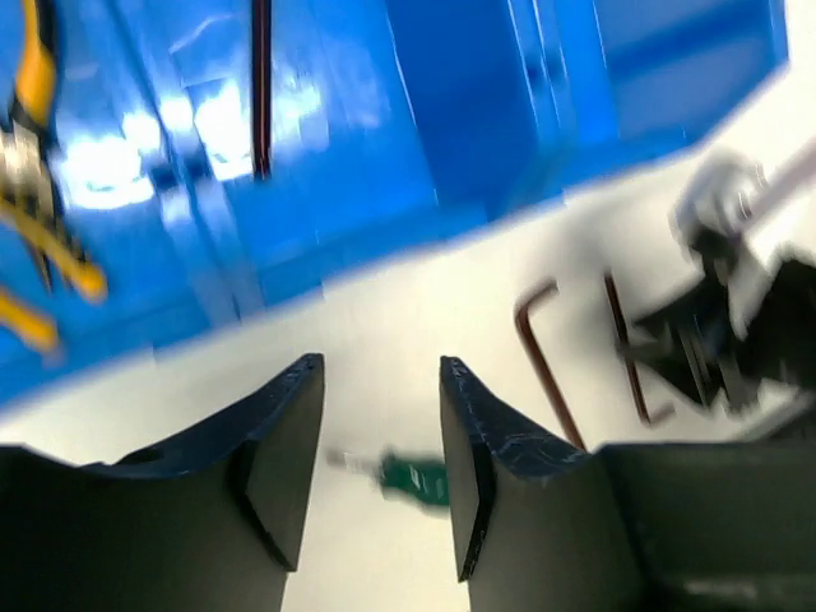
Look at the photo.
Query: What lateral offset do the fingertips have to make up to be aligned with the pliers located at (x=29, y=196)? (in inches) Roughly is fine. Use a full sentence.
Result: The arm's lateral step to align the jaws with the pliers located at (x=29, y=196) is 7in to the left.
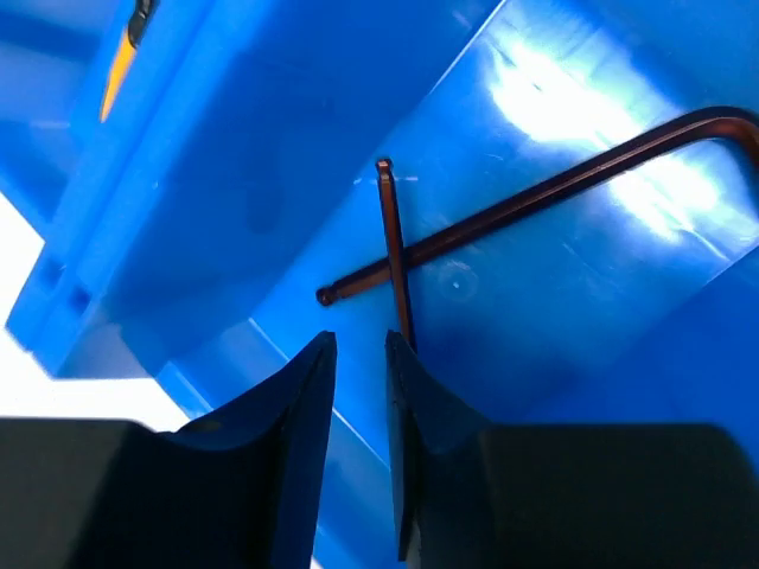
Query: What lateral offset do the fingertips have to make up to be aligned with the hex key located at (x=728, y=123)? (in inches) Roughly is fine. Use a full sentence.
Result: The arm's lateral step to align the jaws with the hex key located at (x=728, y=123) is 5in to the right.
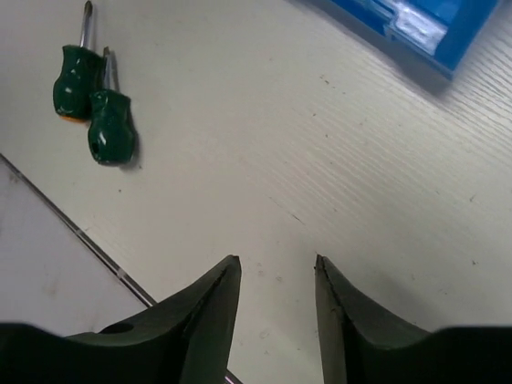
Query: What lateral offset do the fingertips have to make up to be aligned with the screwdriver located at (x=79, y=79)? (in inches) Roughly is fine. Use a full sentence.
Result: The arm's lateral step to align the jaws with the screwdriver located at (x=79, y=79) is 7in to the left.
